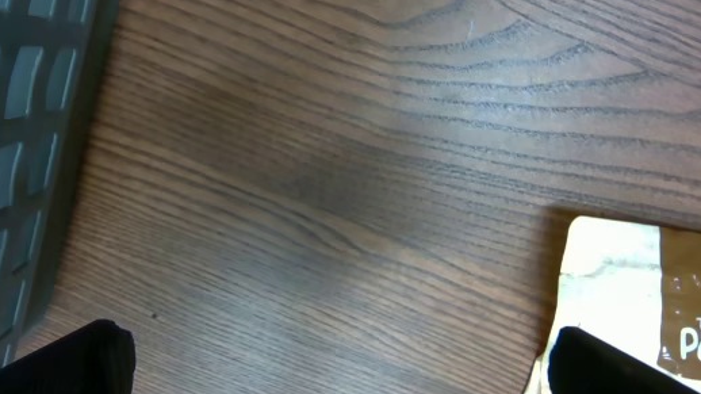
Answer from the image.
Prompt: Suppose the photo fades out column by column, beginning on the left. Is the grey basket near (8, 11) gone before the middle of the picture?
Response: yes

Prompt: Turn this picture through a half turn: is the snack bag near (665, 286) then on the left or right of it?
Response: left

